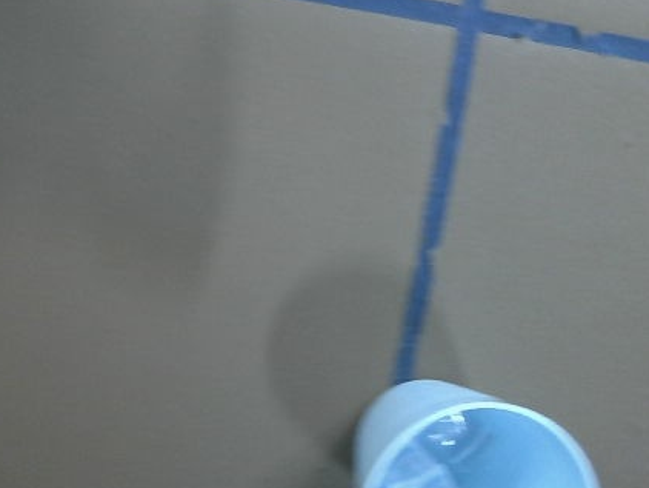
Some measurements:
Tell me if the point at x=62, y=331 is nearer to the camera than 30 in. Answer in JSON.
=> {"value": true}
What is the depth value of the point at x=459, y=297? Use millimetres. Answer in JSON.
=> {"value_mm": 314}
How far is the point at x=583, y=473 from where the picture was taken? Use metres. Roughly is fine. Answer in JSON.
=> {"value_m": 0.24}
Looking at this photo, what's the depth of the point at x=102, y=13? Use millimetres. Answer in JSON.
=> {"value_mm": 298}
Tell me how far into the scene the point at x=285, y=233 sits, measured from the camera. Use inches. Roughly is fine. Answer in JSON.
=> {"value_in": 12}
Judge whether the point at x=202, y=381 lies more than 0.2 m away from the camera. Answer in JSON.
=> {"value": true}
